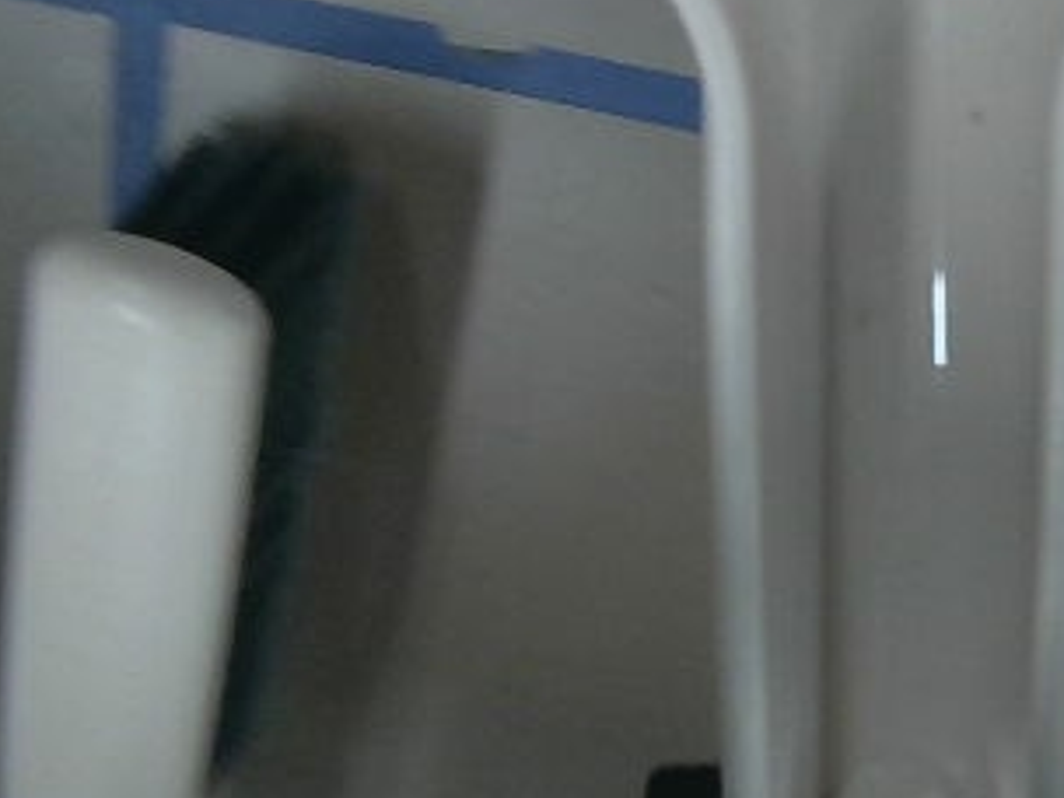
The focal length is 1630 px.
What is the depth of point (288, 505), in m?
0.33
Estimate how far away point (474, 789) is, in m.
0.36
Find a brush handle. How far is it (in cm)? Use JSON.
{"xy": [145, 341], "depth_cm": 24.5}
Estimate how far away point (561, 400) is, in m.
0.31
